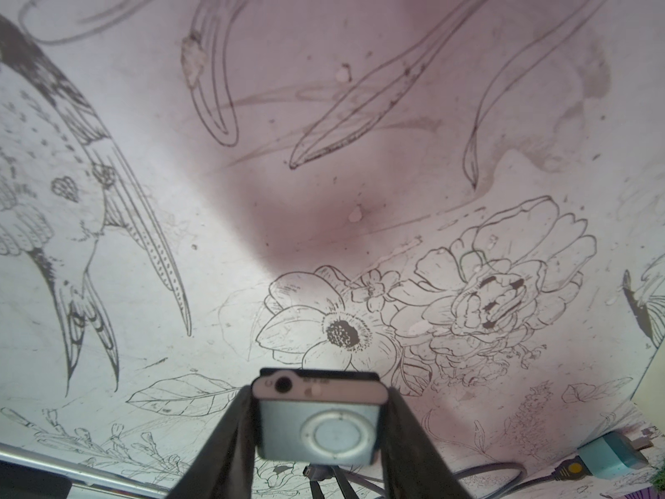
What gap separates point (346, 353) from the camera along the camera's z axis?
0.506ft

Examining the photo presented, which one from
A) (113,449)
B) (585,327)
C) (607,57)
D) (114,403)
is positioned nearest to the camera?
(607,57)

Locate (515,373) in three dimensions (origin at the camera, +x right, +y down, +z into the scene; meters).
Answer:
(0.127, 0.081, 0.203)

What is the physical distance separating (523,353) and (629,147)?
126mm

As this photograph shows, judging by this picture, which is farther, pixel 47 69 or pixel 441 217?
pixel 441 217

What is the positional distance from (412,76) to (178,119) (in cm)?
7.0

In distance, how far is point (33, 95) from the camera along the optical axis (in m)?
0.068

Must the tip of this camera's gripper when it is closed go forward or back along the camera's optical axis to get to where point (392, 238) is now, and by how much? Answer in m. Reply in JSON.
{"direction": "forward", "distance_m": 0.020}

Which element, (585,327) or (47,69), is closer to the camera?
(47,69)

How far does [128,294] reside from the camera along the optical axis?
10.7 centimetres

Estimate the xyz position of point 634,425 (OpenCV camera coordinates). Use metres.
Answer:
(0.328, 0.179, 0.324)

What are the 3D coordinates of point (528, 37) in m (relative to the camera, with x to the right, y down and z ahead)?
(0.058, -0.059, 0.084)

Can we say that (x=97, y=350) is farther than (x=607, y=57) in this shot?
Yes

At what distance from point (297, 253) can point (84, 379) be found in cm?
11.9

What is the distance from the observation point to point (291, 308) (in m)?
0.128

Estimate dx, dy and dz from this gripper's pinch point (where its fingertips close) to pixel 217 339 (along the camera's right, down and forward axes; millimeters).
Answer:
(-50, -10, 34)

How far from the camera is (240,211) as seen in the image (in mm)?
97

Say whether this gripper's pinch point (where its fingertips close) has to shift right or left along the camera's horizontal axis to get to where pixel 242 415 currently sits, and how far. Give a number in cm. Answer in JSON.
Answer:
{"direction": "left", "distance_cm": 2.1}

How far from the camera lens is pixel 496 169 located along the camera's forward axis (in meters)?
0.108

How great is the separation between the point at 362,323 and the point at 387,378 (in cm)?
5.6

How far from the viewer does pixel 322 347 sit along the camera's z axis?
0.483ft

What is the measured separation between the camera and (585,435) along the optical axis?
0.314 m

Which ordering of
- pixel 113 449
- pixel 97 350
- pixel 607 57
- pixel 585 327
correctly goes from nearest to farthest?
pixel 607 57
pixel 97 350
pixel 113 449
pixel 585 327

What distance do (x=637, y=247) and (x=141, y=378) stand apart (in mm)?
257

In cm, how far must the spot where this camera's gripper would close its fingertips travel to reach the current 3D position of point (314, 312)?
4.2

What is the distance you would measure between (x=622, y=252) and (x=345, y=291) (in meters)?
0.145

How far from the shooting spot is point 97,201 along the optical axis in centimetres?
8.6
